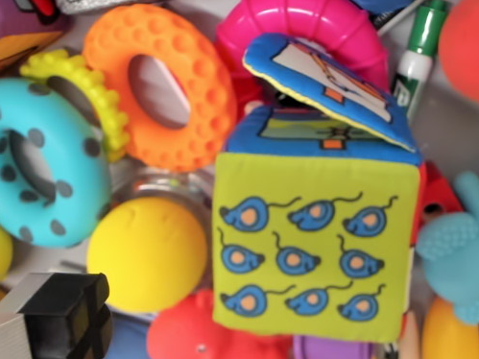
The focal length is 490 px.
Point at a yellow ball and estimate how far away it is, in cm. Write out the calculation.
Pixel: (149, 249)
Edge pixels: (119, 207), (178, 302)
Size in the image = √((178 − 119)² + (302 − 207)²) = 112 px
Real size ≈ 6.0 cm
Depth = focal length × real size ÷ size in the image = 490 × 6.0 ÷ 112 = 26.2 cm
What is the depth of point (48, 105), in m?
0.241
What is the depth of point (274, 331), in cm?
19.5
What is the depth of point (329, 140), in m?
0.188
